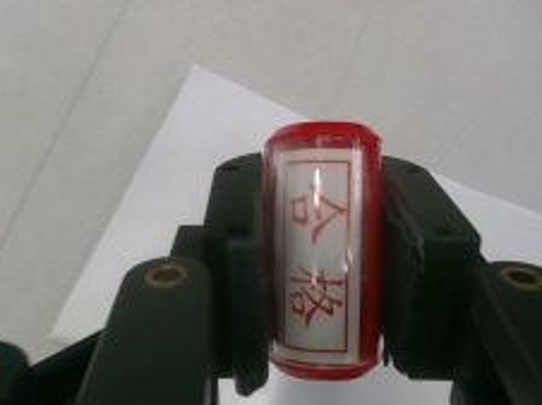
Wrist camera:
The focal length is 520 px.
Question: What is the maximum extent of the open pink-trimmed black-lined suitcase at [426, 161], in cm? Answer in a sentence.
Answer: I can't find the open pink-trimmed black-lined suitcase in this picture.

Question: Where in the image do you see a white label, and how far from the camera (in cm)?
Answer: [320, 260], 9.6 centimeters

